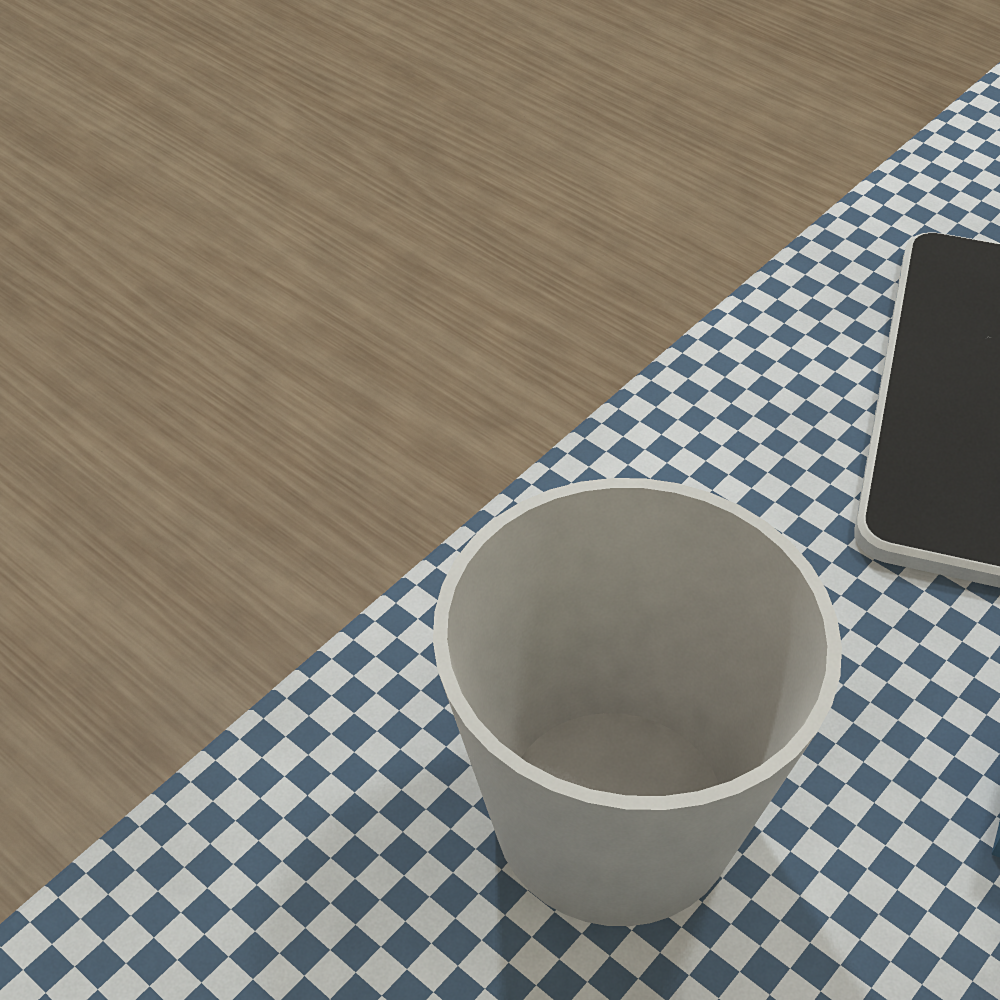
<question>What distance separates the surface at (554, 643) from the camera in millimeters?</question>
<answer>Around 368 mm.</answer>
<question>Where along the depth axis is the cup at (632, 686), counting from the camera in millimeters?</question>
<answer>About 382 mm from the camera.</answer>
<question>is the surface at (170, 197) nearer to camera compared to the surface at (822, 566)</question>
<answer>no</answer>
